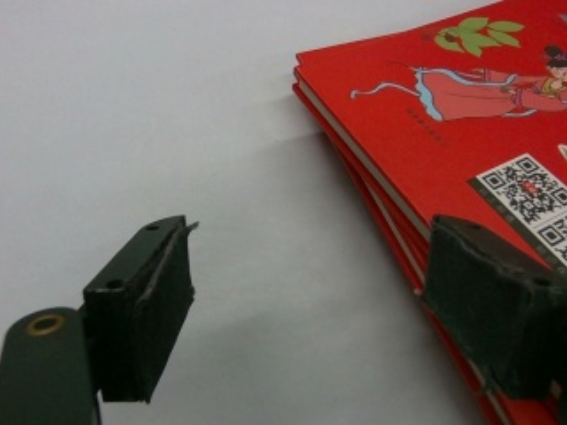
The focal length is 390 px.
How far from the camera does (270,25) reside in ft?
0.726

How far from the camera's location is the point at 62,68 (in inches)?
7.84

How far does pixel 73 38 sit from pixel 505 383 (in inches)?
9.81

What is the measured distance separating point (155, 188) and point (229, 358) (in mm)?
76

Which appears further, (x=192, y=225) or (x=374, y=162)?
(x=192, y=225)

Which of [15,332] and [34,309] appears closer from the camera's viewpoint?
[15,332]

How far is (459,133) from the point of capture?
0.119 m

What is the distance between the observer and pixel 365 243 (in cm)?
14.7

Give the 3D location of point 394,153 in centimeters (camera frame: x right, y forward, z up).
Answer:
(3.2, 11.2, 1.7)

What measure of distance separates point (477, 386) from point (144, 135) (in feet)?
0.517

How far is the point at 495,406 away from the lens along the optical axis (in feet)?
0.279

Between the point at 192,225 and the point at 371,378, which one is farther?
the point at 192,225

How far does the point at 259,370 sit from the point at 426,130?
92 mm

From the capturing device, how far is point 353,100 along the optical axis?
13.8 cm

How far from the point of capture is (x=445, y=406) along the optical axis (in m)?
0.117

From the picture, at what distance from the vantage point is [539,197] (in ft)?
0.322

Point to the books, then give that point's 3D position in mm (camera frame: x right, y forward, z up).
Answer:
(479, 114), at (65, 128, 33)

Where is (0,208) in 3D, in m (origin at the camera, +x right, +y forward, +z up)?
(-0.113, 0.152, 0.002)
